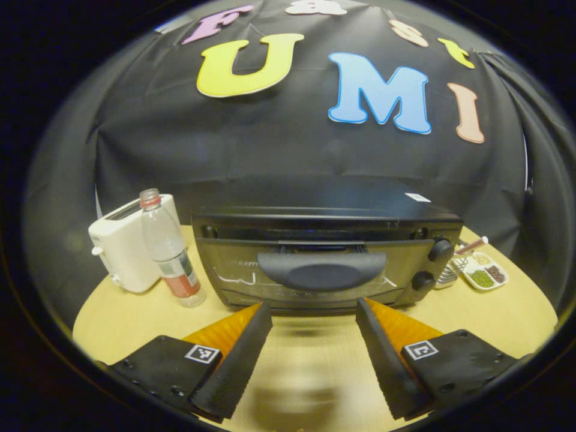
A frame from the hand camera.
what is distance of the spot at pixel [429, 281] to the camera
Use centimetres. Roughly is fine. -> Approx. 18 cm.
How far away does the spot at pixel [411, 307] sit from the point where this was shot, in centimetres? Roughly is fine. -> Approx. 26 cm.
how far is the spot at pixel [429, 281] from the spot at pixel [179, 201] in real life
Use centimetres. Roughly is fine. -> Approx. 72 cm.
